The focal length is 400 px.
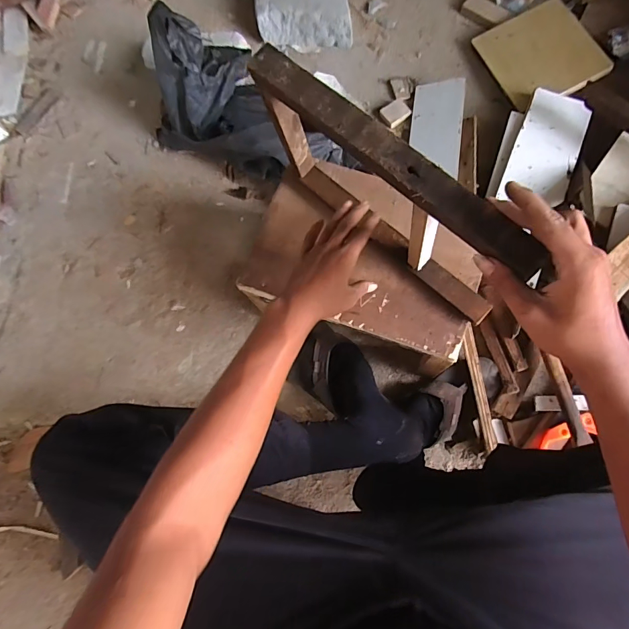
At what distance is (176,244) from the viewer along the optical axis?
85.9 centimetres

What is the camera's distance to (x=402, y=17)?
94.3cm

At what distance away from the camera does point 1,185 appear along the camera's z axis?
0.940 meters

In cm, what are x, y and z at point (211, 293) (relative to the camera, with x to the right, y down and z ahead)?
(-19.9, -3.9, 81.7)

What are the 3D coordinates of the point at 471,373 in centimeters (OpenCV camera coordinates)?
(27.2, 10.2, 65.8)

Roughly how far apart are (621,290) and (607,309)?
1.426 ft

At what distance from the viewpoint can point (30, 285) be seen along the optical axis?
2.874ft

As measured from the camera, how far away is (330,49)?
941 mm

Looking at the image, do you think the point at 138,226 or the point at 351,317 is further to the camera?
the point at 138,226

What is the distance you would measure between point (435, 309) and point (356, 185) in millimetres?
215

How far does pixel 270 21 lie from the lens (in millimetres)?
924

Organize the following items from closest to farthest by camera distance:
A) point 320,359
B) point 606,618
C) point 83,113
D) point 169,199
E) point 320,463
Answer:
point 606,618 → point 320,463 → point 320,359 → point 169,199 → point 83,113

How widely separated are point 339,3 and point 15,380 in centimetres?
99.8

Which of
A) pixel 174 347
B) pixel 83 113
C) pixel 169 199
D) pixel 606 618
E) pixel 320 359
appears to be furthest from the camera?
pixel 83 113

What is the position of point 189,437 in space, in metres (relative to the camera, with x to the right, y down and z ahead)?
(-0.103, 0.105, 0.341)

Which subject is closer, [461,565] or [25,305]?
[461,565]

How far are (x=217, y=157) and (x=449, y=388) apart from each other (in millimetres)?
665

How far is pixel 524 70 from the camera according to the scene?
816 millimetres

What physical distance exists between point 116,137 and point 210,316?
475mm

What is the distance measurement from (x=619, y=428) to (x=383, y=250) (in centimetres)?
35.7

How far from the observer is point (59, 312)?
0.843m

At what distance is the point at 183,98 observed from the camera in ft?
2.694

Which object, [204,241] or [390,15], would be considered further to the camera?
[390,15]
